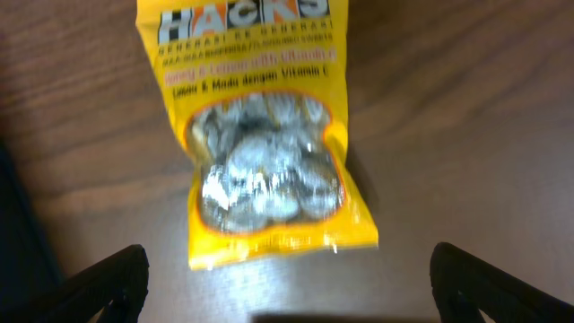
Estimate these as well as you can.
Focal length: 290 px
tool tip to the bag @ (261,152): 66 millimetres
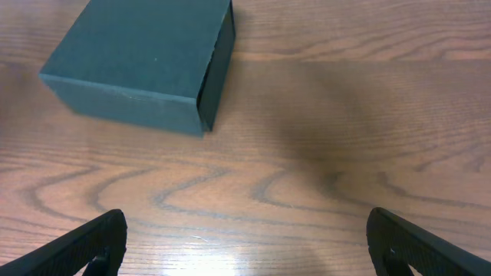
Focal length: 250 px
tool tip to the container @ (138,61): 279 millimetres
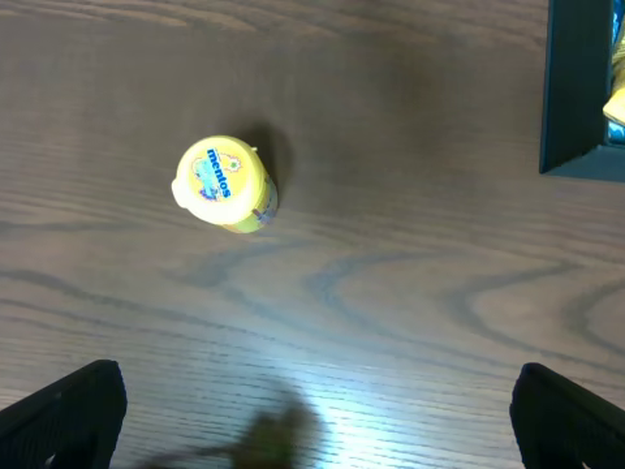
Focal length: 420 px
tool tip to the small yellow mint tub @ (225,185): 186 millimetres
